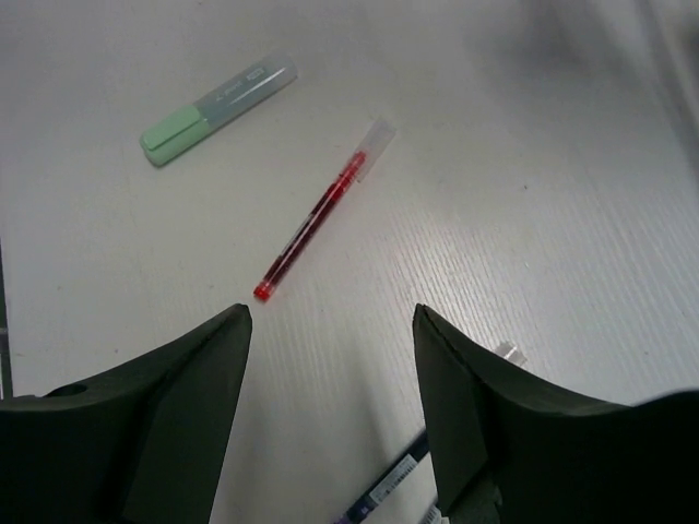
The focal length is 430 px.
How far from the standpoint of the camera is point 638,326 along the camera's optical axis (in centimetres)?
24.2

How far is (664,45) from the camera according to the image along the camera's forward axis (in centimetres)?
28.7

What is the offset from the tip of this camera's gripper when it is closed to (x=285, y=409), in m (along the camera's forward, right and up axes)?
(0.096, -0.031, -0.065)

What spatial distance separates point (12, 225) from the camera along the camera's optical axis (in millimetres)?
290

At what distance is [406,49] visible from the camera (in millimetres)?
302

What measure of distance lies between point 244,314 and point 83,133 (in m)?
0.253

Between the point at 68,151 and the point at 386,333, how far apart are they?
258 mm

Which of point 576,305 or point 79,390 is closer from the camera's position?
point 79,390

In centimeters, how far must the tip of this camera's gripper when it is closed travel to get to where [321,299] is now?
11.1

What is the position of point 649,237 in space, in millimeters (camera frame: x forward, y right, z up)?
(255, 180, 19)

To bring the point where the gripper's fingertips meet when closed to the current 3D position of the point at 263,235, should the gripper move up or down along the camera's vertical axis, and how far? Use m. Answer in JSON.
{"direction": "up", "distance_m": 0.038}

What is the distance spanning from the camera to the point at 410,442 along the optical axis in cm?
23.6

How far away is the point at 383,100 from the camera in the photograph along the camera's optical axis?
29.2cm

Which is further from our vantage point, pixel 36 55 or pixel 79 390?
pixel 36 55

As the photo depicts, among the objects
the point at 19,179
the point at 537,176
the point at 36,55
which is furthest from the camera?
the point at 36,55

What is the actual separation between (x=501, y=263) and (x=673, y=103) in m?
0.160

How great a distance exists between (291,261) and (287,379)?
2.78 inches

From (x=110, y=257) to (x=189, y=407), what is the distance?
225 mm

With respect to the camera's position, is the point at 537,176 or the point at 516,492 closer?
the point at 516,492

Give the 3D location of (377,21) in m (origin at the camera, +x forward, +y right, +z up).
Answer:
(0.310, 0.020, 0.181)

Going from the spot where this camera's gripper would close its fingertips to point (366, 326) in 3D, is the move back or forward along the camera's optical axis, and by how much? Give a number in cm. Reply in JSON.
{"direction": "forward", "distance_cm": 10.5}

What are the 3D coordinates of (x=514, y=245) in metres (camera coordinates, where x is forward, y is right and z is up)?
(0.260, 0.101, 0.014)

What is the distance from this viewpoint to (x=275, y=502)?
9.18 inches

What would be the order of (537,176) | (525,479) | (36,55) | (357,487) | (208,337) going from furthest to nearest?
1. (36,55)
2. (537,176)
3. (357,487)
4. (208,337)
5. (525,479)

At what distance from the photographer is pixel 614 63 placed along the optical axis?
287 millimetres

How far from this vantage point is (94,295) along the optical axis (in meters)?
0.272

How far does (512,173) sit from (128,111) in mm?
271
